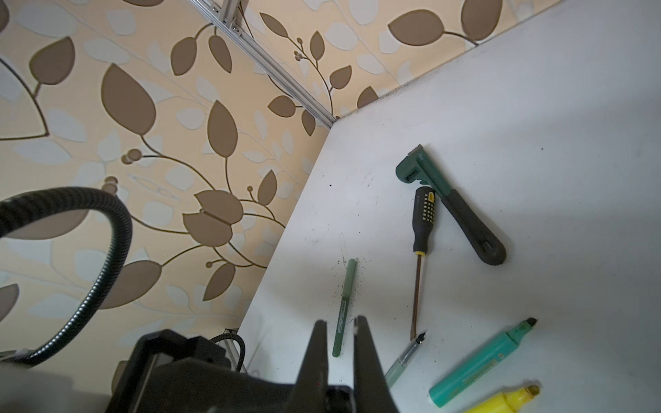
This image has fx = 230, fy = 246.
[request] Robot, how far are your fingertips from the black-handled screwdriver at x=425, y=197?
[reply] 10.6 inches
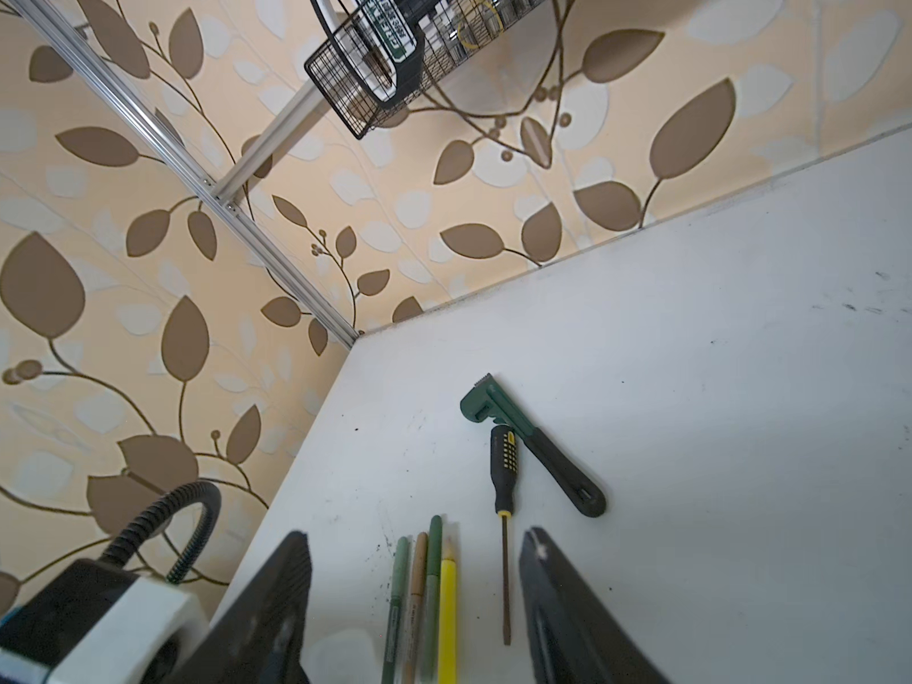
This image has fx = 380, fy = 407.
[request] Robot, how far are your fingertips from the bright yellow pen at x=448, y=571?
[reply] 13.1 inches
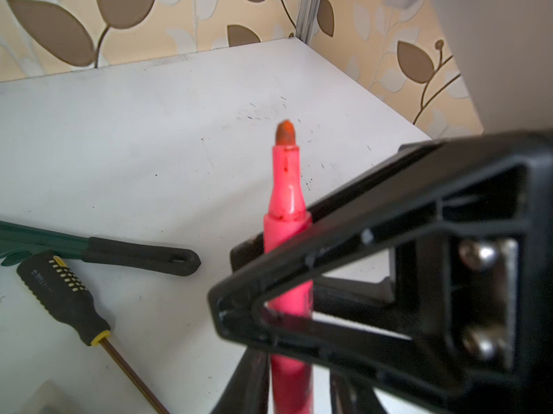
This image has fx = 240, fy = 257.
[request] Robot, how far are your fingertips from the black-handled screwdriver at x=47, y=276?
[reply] 9.2 inches
